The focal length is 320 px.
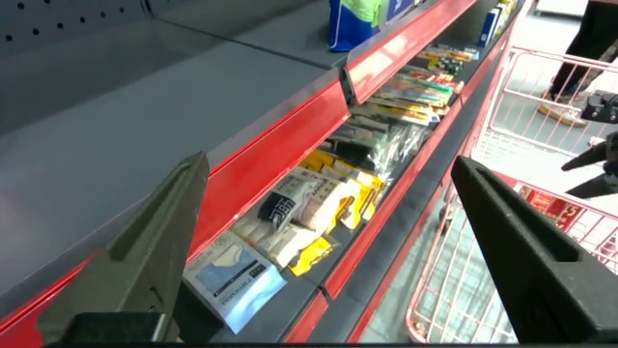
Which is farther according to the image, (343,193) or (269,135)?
(343,193)

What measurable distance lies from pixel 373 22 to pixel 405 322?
87.7 centimetres

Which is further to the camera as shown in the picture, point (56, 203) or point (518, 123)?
point (518, 123)

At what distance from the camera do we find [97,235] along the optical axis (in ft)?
0.552

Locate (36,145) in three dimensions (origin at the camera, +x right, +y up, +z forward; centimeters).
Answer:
(-19.7, 2.5, 22.9)

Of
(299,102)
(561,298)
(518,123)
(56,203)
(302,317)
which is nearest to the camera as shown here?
(561,298)

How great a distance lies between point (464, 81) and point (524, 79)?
1416 millimetres

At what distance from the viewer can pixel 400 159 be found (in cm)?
83.1

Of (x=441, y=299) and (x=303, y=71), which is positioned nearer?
(x=303, y=71)

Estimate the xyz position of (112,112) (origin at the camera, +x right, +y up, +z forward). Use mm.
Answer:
(-162, 56, 262)

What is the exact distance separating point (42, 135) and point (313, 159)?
586 mm

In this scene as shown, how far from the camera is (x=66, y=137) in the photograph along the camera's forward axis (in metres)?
0.237

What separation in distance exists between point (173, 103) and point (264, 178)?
0.346ft

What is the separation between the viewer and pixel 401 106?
0.975m

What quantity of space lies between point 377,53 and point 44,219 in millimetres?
312

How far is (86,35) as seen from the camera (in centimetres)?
39.2

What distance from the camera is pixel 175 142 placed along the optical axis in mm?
222

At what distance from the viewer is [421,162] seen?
0.875m

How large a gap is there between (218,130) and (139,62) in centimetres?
18.0

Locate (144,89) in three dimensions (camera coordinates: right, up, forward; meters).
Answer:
(-0.149, 0.083, 0.289)

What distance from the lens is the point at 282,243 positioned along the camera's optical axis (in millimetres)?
613

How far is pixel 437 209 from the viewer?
1345 millimetres

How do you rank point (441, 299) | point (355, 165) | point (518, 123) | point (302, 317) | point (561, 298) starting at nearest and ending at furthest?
point (561, 298), point (302, 317), point (355, 165), point (441, 299), point (518, 123)
